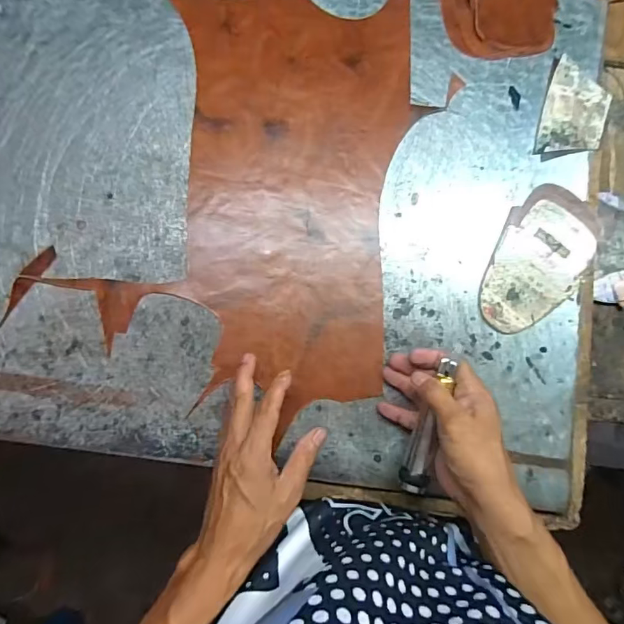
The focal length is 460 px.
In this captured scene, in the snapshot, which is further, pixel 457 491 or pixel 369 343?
pixel 369 343

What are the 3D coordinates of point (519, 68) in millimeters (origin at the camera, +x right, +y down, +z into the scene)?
(239, -281, 505)

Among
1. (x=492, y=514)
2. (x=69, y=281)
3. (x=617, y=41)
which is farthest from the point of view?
(x=617, y=41)

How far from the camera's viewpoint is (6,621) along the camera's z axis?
134.6 centimetres

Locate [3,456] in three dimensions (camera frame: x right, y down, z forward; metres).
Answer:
(-0.874, 0.408, 1.360)

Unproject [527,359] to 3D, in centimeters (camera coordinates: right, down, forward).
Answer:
(23.2, 5.0, 48.5)

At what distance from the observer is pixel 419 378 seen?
1.361 ft

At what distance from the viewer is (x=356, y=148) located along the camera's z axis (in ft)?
1.575

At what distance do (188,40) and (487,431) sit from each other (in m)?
0.482

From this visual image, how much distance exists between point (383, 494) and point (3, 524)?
4.426 ft

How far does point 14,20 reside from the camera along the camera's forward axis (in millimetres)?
463

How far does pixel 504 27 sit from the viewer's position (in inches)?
19.59

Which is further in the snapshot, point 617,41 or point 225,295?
point 617,41

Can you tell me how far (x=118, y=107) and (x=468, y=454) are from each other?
1.535ft

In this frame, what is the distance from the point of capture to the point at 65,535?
1.466 m

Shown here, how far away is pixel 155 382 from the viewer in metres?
0.462

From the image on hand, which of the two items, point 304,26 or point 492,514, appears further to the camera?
point 304,26

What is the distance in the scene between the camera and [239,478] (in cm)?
37.2

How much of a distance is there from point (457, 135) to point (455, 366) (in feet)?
0.854

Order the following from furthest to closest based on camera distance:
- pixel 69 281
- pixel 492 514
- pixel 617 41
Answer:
pixel 617 41
pixel 69 281
pixel 492 514

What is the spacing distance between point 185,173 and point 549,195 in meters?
0.397

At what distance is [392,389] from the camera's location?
0.473m

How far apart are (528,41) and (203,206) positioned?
0.413 metres
